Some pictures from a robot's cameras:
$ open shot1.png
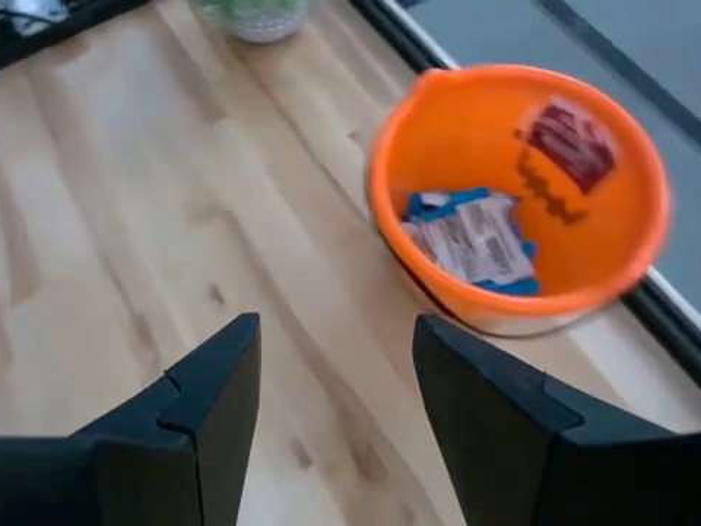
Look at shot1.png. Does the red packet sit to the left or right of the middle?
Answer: right
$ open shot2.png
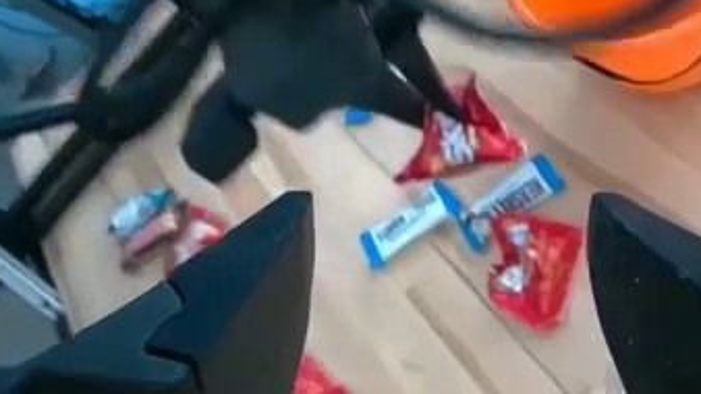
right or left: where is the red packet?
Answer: right
